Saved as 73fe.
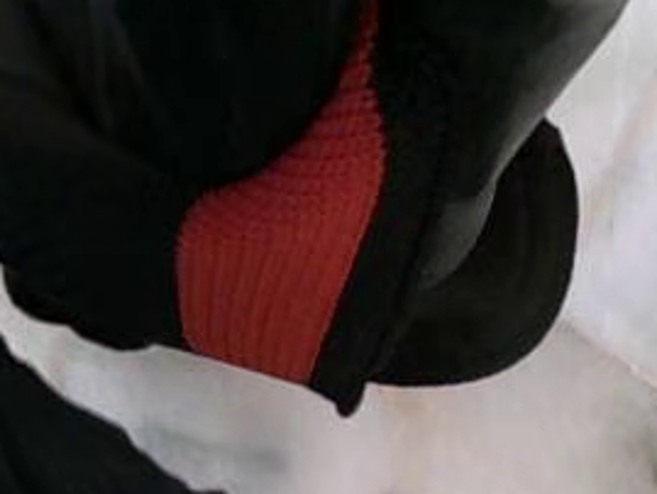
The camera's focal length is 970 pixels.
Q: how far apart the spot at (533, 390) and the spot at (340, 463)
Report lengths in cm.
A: Approx. 16.8cm
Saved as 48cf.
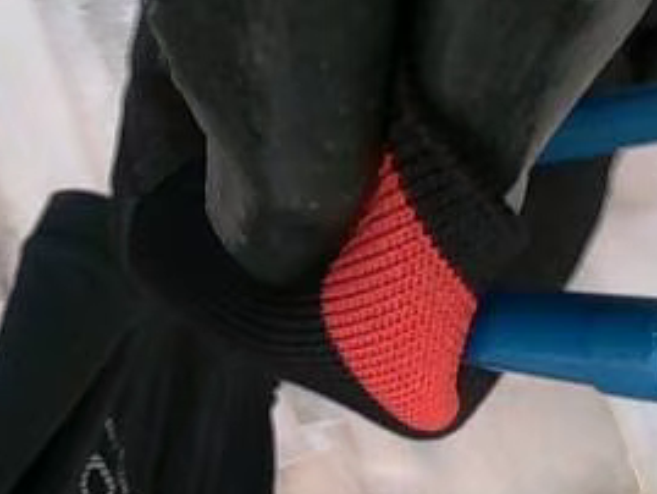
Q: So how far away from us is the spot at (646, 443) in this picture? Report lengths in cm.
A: Approx. 101.8cm
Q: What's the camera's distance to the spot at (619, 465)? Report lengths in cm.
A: Approx. 104.0cm
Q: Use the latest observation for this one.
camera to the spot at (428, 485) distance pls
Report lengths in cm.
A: Approx. 110.9cm
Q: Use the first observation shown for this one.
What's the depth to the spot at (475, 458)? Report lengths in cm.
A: Approx. 78.2cm
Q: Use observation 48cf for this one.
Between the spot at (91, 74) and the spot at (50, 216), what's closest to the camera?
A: The spot at (50, 216)
